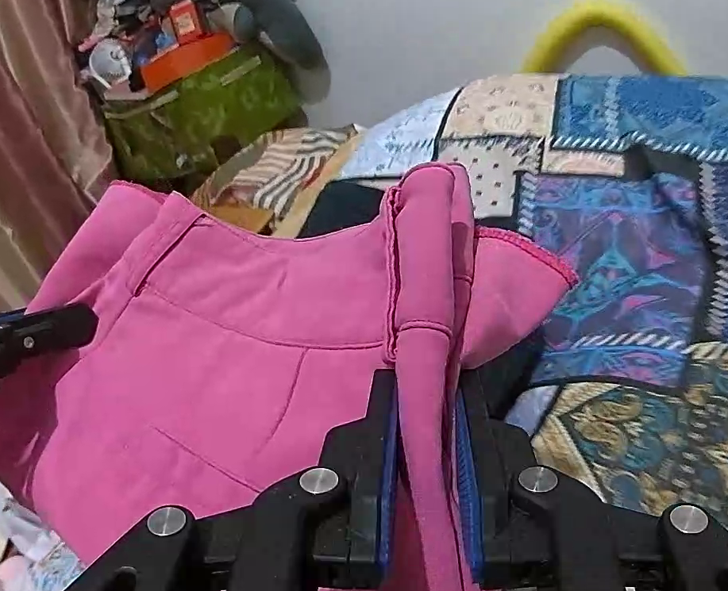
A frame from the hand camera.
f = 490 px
viewer distance to the green bag located at (196, 115) (inches): 49.8
closer: the surface at (53, 161) or the surface at (430, 322): surface at (430, 322)
estimated depth of the surface at (510, 451) (inches): 3.2
front-most of the surface at (695, 243), the surface at (74, 151): surface at (695, 243)
measured depth of the surface at (177, 270) (inches): 7.5
estimated 3D distance, the surface at (695, 243) to the green bag located at (196, 115) (inches): 50.3
the surface at (223, 118) distance from viewpoint (inches): 51.7
